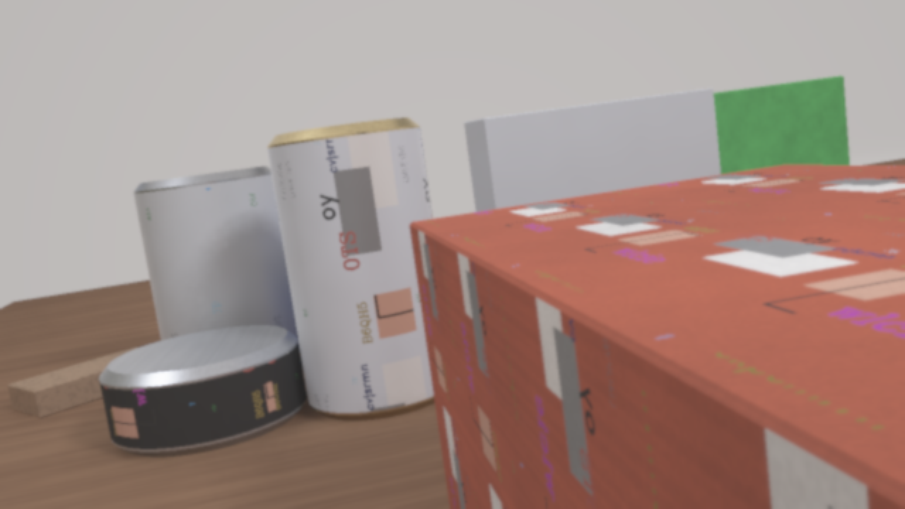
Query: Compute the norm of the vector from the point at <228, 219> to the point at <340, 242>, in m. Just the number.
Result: 0.109
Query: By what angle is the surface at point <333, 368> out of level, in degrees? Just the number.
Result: 90
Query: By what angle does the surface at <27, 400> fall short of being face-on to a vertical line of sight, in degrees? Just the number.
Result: 90
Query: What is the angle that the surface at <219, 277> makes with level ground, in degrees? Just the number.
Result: 90
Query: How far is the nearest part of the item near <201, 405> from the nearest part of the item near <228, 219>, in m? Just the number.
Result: 0.010
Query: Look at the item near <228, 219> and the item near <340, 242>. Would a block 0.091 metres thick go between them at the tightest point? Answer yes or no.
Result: No.
